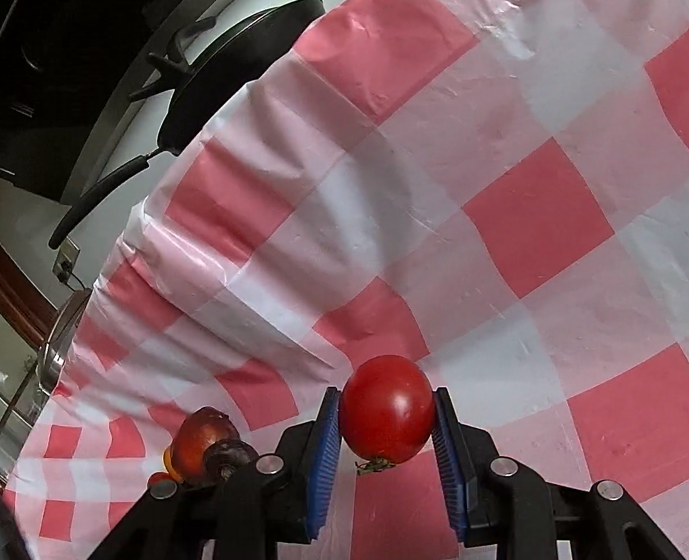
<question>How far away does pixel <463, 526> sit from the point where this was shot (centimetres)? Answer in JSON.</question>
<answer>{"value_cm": 5.9}</answer>
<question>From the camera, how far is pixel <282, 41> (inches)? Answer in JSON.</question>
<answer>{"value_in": 13.2}</answer>
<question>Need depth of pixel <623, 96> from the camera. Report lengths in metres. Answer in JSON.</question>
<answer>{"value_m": 0.097}</answer>
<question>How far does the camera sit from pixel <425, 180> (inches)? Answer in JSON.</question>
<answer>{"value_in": 5.7}</answer>
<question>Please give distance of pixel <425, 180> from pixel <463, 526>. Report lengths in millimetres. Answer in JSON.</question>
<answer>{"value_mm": 128}</answer>
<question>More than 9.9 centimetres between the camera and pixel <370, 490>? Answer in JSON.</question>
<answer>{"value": true}</answer>
